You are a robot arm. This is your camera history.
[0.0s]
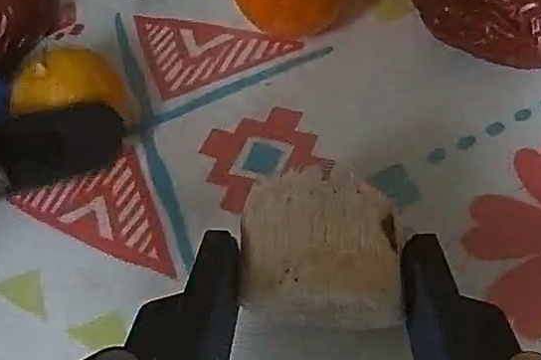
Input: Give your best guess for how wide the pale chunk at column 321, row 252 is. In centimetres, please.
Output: 3.0 centimetres
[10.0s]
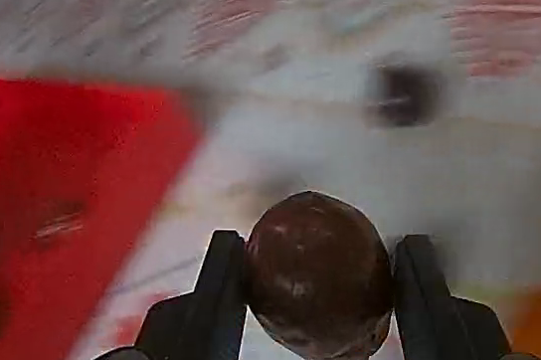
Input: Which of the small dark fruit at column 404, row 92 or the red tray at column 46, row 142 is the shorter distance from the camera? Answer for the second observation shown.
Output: the small dark fruit
